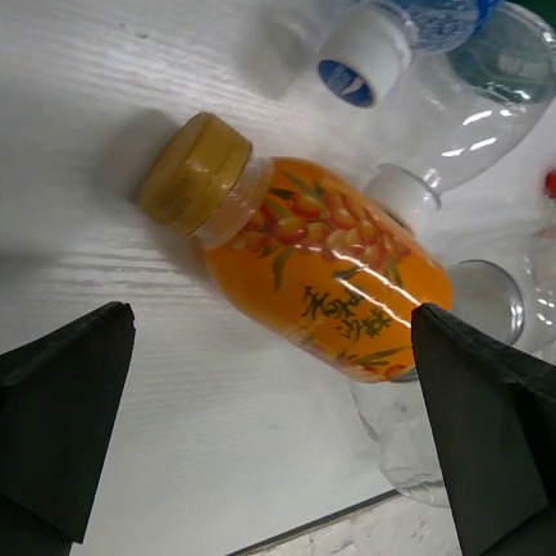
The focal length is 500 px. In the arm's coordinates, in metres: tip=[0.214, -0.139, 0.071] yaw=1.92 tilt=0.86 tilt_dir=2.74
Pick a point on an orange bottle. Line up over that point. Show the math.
Orange bottle: pixel (304, 254)
Where the gripper would land: (226, 285)
Gap right in the image ≈ 0.018 m
Gap up in the image ≈ 0.012 m
Image right, in the arm's axes = (cos(yaw), sin(yaw)) = (cos(1.92), sin(1.92)) = (-0.342, 0.940)
Image up, in the arm's axes = (-sin(yaw), cos(yaw)) = (-0.940, -0.342)
Move = gap right × image right + gap up × image up = 0.018 × (-0.342, 0.940) + 0.012 × (-0.940, -0.342) = (-0.017, 0.013) m
Target = tip + move = (0.214, -0.139) + (-0.017, 0.013) = (0.197, -0.126) m
Length of the move = √((-0.017)² + 0.013²) = 0.021 m
Lined up before moving (within 0.02 m)? 0.021 ≥ 0.02, so no
